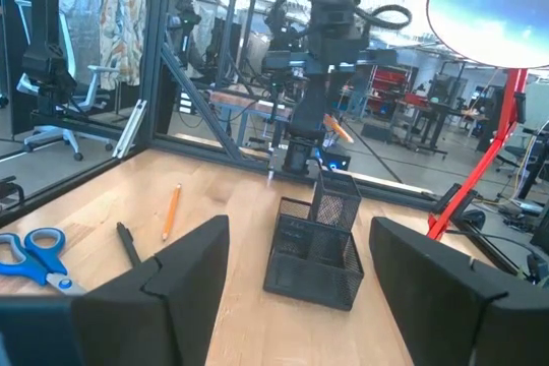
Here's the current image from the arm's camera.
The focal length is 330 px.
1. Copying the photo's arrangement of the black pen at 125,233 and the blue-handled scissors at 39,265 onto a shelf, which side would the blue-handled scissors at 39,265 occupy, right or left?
left
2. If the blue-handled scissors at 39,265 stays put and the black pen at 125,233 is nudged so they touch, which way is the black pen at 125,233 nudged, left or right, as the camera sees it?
left
